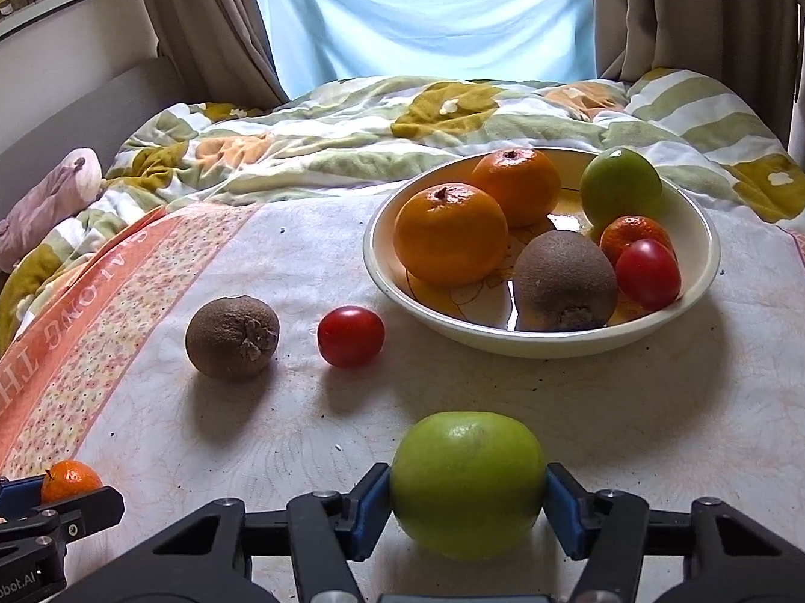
Would the green apple located at (468, 484) go between two walls 3 cm apart?

no

Give the depth of the green apple located at (468, 484) relative to the camera. [cm] A rough figure will do. Answer in a sentence.

The depth of the green apple located at (468, 484) is 12 cm.

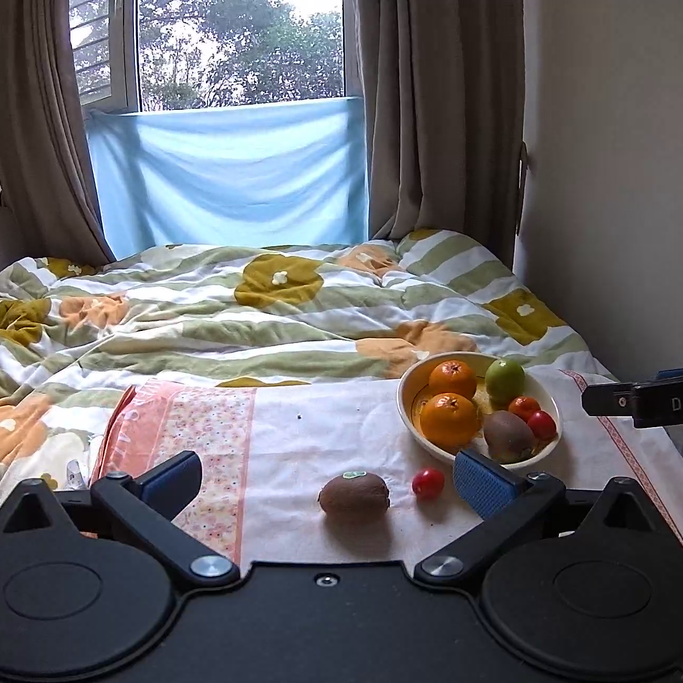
Give the depth of the flowered quilt located at (255, 314) relative to the camera. [cm] A rough figure will do. Answer in a sentence.

The depth of the flowered quilt located at (255, 314) is 100 cm.

